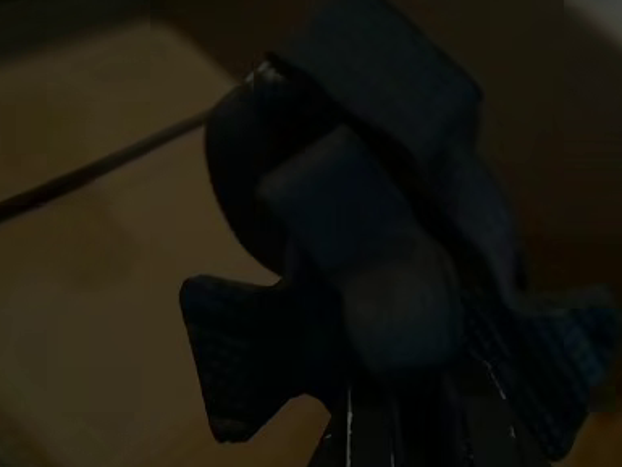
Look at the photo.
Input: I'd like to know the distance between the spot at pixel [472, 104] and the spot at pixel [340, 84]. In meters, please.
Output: 0.021
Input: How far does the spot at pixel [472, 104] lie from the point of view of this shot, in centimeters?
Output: 9.9
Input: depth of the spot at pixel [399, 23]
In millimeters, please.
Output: 107
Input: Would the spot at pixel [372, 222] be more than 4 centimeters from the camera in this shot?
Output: Yes.
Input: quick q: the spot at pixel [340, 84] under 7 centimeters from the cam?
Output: No.
